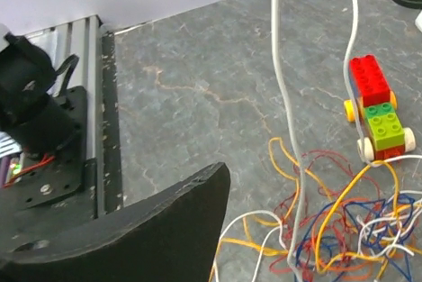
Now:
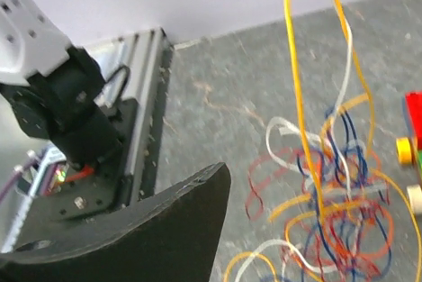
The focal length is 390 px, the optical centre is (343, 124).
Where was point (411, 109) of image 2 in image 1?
[355, 73]
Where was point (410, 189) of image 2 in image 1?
[360, 142]
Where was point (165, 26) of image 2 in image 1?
[100, 13]
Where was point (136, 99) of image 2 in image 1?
[83, 87]
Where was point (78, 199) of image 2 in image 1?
[44, 187]
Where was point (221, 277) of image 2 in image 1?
hidden
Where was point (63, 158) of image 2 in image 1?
[16, 150]
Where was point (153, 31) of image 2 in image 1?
[88, 19]
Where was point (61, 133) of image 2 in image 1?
[13, 124]
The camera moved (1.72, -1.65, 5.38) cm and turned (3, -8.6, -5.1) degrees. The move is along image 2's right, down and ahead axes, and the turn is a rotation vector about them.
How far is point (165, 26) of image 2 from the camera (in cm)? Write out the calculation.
In image 1: (100, 13)
Lens distortion: small
Without the rotation = (100, 13) rotated by (-3, 8.6, 5.1) degrees = (186, 25)
Disparity in x = 186 − 165 = 21 px
Pixels from centre = 186 − 343 = -157 px
Depth = (focal length × move right − pixels from centre × move ahead) ÷ disparity = (390 × 1.72 − (-157) × 5.38) ÷ 21 = (670.8 − (-844.66)) ÷ 21 = 1515.46 ÷ 21 = 72.2 cm
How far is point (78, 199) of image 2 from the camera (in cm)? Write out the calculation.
In image 1: (44, 187)
Lens distortion: small
Without the rotation = (44, 187) rotated by (-3, 8.6, 5.1) degrees = (121, 179)
Disparity in x = 121 − 78 = 43 px
Pixels from centre = 121 − 343 = -222 px
Depth = (focal length × move right − pixels from centre × move ahead) ÷ disparity = (390 × 1.72 − (-222) × 5.38) ÷ 43 = (670.8 − (-1194.36)) ÷ 43 = 1865.16 ÷ 43 = 43.4 cm
